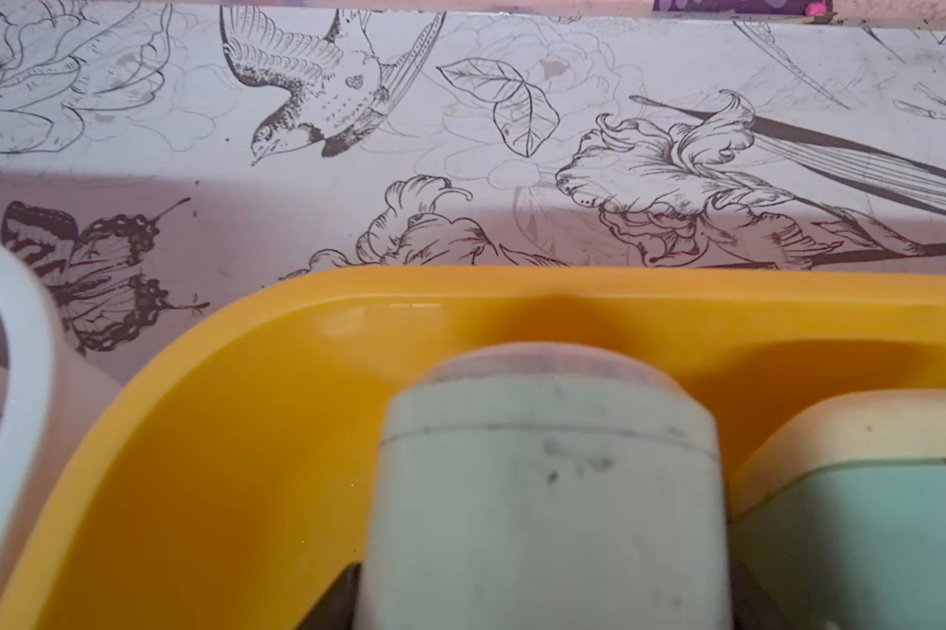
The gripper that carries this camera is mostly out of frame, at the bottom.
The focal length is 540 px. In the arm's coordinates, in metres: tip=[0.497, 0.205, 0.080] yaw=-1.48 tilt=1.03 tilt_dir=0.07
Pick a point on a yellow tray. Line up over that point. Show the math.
Yellow tray: at (206, 514)
Spot straight below the gripper: (536, 617)
Offset right in the picture ~ -0.077 m
Offset up in the picture ~ 0.016 m
Picture right, in the arm's axes = (cos(yaw), sin(yaw)) = (cos(-1.48), sin(-1.48)) = (0.091, -0.996)
Picture up, in the arm's axes = (-sin(yaw), cos(yaw)) = (0.996, 0.091)
Move = offset right * picture right + offset up * picture up = -0.077 * (0.091, -0.996) + 0.016 * (0.996, 0.091) = (0.009, 0.078) m
New position = tip + move = (0.497, 0.205) + (0.009, 0.078) = (0.506, 0.283) m
Length of the move = sqrt(0.009**2 + 0.078**2) = 0.079 m
Lined up before moving (within 0.02 m)? 0.079 >= 0.02, so no
